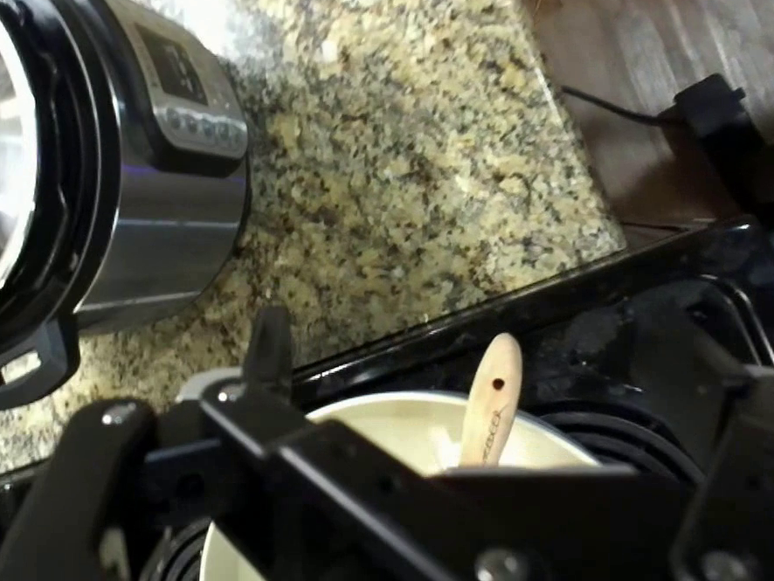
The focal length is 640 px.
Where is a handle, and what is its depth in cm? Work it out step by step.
Position in the image: (497, 383)
Endpoints: (468, 396), (517, 406)
Apparent span = sqrt((517 - 468)**2 + (406 - 396)**2) = 50 px
Physical span ~ 2.3 cm
Depth = focal length * physical span / apparent span = 640 * 2.3 / 50 = 29.4 cm
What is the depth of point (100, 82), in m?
0.318
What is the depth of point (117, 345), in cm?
54.5
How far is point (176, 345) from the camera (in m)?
0.527
